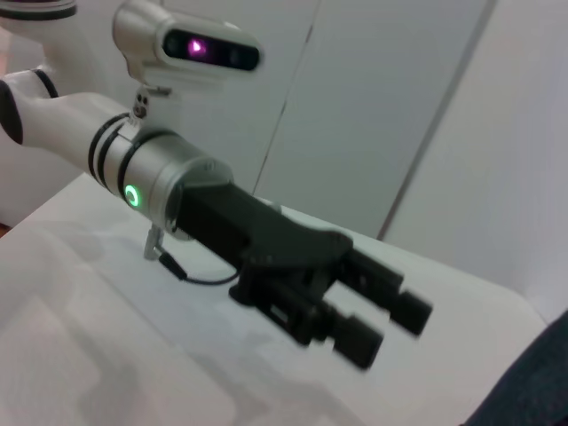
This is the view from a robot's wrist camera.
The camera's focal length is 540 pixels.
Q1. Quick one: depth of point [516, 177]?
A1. That's 81.3 cm.

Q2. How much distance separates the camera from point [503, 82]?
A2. The camera is 95.1 cm from point [503, 82].

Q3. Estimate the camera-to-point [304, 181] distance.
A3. Roughly 129.0 cm from the viewpoint.

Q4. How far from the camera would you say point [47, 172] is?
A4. Around 136.9 cm.

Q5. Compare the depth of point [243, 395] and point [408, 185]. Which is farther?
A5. Point [408, 185] sits farther back.

